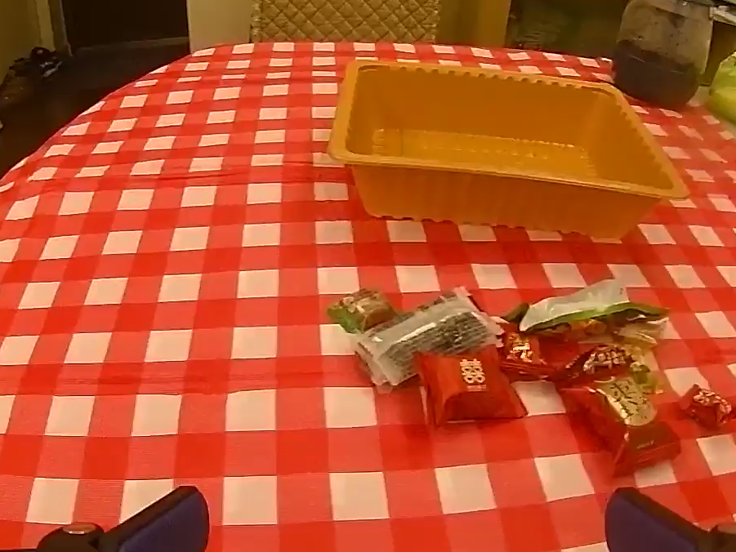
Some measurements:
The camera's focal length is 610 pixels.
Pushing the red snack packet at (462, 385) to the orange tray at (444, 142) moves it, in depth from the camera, farther
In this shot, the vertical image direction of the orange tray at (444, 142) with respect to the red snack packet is up.
